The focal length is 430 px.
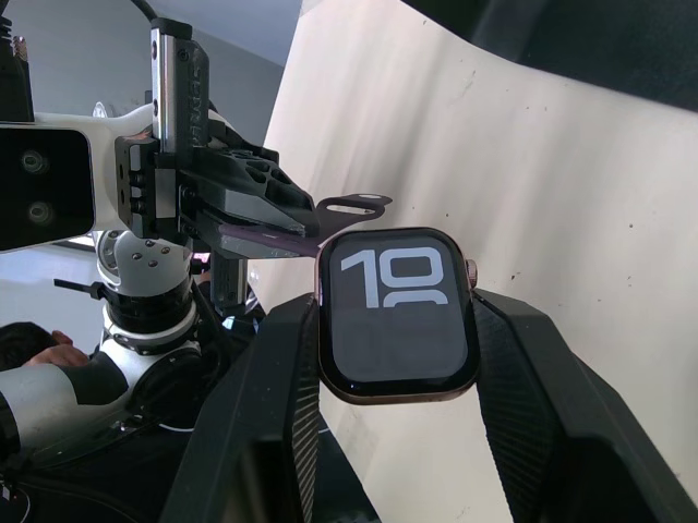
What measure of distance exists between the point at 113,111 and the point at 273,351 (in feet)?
0.57

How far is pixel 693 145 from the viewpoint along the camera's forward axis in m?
0.14

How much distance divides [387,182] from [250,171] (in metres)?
0.18

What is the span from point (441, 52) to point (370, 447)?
0.26m

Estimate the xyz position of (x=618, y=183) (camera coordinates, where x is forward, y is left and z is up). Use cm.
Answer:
(15.4, -10.0, 2.8)

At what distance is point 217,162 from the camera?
155mm

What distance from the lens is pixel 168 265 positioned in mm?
276

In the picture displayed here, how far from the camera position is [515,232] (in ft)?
0.64

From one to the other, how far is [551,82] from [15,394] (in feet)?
1.21

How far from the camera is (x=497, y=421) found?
0.256ft

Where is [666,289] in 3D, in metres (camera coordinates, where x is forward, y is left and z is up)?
(0.132, -0.101, -0.009)

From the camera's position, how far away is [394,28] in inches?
14.28

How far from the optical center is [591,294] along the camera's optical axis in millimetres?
154

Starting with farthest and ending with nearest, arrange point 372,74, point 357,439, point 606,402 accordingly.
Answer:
point 372,74 > point 357,439 > point 606,402

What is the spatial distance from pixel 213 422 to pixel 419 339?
0.144 feet

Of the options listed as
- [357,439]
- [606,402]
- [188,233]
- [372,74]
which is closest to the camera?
[606,402]

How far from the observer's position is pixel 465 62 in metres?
0.26

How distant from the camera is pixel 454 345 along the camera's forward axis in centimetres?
8.7

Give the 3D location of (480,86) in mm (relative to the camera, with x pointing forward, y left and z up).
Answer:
(239, -75, 98)

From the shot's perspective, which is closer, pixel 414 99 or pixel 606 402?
pixel 606 402

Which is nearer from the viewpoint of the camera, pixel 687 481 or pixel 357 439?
pixel 687 481

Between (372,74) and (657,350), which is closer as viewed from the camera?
(657,350)

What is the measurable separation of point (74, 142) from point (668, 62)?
0.21 metres
